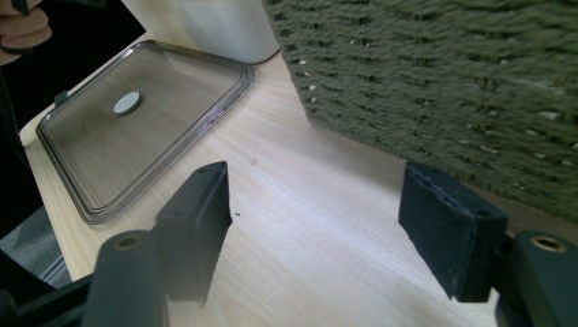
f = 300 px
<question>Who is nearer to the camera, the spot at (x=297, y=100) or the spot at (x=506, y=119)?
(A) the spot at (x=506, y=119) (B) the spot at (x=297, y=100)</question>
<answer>A</answer>
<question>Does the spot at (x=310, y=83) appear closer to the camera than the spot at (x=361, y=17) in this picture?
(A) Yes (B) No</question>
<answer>B</answer>
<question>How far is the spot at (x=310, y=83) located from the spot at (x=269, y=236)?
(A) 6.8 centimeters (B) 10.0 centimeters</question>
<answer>B</answer>
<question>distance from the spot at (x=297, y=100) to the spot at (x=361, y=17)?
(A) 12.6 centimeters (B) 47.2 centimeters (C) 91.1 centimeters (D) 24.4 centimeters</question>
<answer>A</answer>
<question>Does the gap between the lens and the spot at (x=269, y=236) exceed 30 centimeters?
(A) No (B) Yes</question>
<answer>A</answer>
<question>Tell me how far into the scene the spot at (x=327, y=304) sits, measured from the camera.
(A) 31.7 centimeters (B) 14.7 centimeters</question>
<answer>B</answer>
